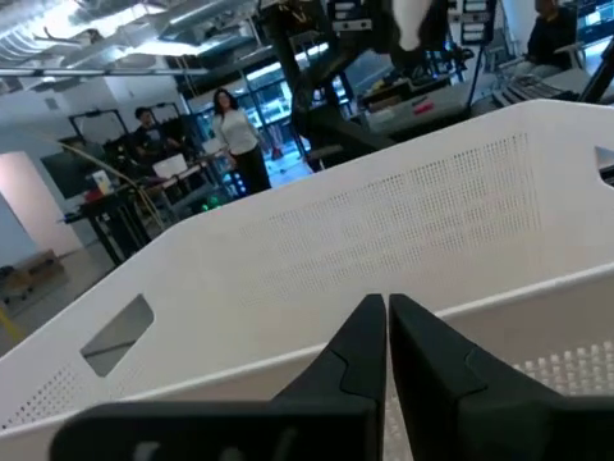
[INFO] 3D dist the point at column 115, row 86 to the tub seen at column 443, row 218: 582 centimeters
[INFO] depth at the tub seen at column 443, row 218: 39 centimeters
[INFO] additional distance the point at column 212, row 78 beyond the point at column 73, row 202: 197 centimeters
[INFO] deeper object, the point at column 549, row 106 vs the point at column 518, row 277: The point at column 518, row 277
